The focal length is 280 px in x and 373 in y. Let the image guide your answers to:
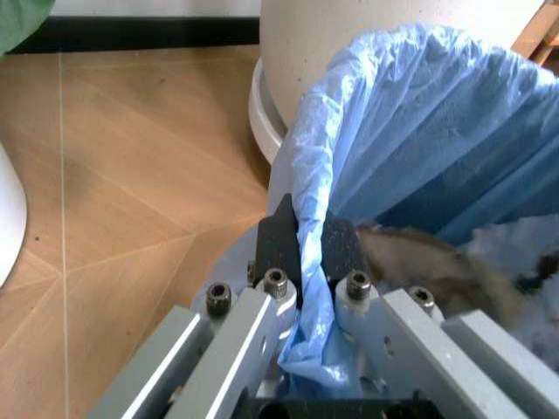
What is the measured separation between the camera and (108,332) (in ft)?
1.345

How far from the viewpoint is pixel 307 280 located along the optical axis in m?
0.096

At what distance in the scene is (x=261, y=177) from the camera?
0.612 meters

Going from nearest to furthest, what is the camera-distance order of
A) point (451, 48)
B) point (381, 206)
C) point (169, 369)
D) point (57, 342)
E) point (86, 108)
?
point (169, 369) < point (451, 48) < point (381, 206) < point (57, 342) < point (86, 108)

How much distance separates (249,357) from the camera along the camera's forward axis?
72mm

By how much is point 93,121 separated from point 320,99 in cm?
60.5

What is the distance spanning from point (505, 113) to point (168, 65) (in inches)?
28.32

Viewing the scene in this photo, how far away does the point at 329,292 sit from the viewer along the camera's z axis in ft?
0.315

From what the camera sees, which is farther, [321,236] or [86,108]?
[86,108]

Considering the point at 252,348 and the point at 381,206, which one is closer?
the point at 252,348

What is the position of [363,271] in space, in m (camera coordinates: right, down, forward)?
(0.030, 0.016, 0.097)

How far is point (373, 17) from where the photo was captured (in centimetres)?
33.3

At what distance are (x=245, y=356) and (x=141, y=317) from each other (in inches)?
16.64

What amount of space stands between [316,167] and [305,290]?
0.040 metres

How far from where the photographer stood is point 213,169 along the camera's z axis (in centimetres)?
59.2

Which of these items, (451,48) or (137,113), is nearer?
(451,48)

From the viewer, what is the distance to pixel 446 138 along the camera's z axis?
0.613 ft

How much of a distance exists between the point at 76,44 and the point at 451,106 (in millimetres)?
780

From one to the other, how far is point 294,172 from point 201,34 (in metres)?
0.754

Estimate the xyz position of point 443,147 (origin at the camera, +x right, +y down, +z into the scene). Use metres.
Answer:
(0.112, -0.032, 0.191)

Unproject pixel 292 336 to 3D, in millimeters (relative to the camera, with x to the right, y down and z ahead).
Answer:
(5, 31, 92)

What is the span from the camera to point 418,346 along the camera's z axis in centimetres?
6.7

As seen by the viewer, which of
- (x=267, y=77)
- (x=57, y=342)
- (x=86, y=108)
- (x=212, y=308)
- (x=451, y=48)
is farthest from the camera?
(x=86, y=108)
